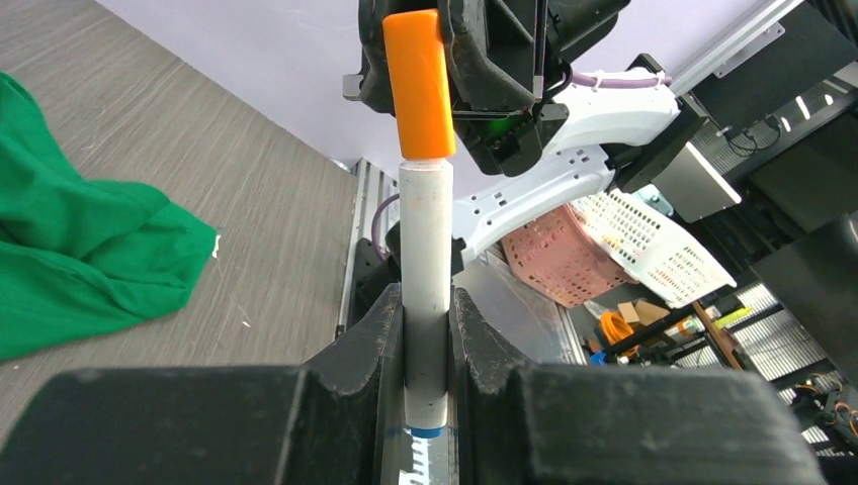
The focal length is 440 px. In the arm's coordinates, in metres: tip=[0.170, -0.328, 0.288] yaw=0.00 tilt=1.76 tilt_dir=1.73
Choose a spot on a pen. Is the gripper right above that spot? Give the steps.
Pen: at (425, 243)
Where the gripper would land: below the picture
Gap right in the picture ≈ -0.025 m
Gap up in the picture ≈ -0.026 m (as if seen from straight overhead; perspective puts the point's pixel above the landing spot)
Picture right, in the arm's axes = (cos(yaw), sin(yaw)) = (cos(0.00), sin(0.00)) = (1.000, 0.000)
Picture up, in the arm's axes = (-sin(yaw), cos(yaw)) = (0.000, 1.000)
Move = gap right × picture right + gap up × picture up = -0.025 × (1.000, 0.000) + (-0.026) × (0.000, 1.000) = (-0.025, -0.026) m
Goal = tip + move = (0.170, -0.328) + (-0.025, -0.026) = (0.145, -0.354) m
Length of the move = √((-0.025)² + (-0.026)²) = 0.036 m
Lined up (within 0.02 m)? 0.036 ≥ 0.02, so no
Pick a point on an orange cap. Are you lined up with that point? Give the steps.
Orange cap: at (418, 86)
Where the gripper would land: below the picture
Gap right in the picture ≈ -0.048 m
Gap up in the picture ≈ -0.018 m (as if seen from straight overhead; perspective puts the point's pixel above the landing spot)
Picture right, in the arm's axes = (cos(yaw), sin(yaw)) = (cos(0.00), sin(0.00)) = (1.000, 0.000)
Picture up, in the arm's axes = (-sin(yaw), cos(yaw)) = (0.000, 1.000)
Move = gap right × picture right + gap up × picture up = -0.048 × (1.000, 0.000) + (-0.018) × (0.000, 1.000) = (-0.048, -0.018) m
Goal = tip + move = (0.170, -0.328) + (-0.048, -0.018) = (0.122, -0.346) m
Length of the move = √((-0.048)² + (-0.018)²) = 0.051 m
Lined up (within 0.02 m)? 0.051 ≥ 0.02, so no
